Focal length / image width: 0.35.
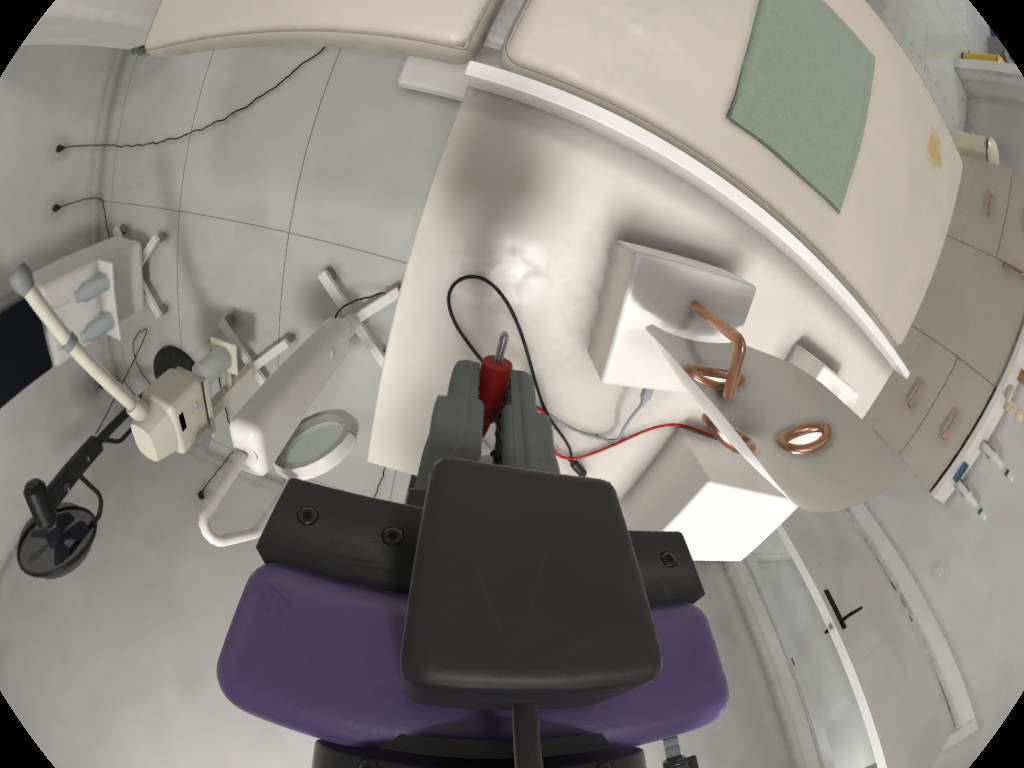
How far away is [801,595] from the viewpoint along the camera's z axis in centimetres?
211.5

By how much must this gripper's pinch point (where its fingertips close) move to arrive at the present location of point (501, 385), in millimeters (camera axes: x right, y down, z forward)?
(6, -3, -16)

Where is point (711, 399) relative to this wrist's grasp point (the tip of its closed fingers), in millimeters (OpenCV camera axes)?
(160, 8, 83)

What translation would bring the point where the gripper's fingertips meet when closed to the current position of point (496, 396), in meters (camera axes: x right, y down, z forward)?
(0.004, 0.001, -0.013)

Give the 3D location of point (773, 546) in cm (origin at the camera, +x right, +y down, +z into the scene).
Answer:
(222.3, 138.2, 227.4)

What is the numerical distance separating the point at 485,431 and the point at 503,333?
1.85 inches

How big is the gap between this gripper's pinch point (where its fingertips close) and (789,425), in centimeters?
22.3

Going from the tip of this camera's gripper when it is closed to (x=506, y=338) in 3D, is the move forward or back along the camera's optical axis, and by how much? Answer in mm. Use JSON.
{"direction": "back", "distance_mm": 22}

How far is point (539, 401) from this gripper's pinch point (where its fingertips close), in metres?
0.275

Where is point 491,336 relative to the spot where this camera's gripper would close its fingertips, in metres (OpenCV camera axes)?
(-0.012, -0.055, 0.225)

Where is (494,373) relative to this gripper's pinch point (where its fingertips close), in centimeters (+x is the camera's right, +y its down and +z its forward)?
(0.4, -0.8, -2.0)

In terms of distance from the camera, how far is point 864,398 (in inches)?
18.04

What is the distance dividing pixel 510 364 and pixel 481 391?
1.6 centimetres

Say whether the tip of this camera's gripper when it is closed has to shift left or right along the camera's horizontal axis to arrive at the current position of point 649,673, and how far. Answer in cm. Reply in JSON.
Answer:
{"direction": "right", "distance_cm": 2.7}

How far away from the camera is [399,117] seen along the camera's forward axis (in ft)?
2.779

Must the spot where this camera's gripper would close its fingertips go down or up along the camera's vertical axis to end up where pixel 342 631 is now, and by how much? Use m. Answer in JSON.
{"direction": "down", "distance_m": 0.035}

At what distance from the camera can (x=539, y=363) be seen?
40.2 cm

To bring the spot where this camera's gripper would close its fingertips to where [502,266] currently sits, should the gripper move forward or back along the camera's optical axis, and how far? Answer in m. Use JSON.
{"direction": "forward", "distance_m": 0.186}

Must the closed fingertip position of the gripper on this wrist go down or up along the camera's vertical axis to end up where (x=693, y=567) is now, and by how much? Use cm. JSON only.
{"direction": "down", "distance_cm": 4.0}
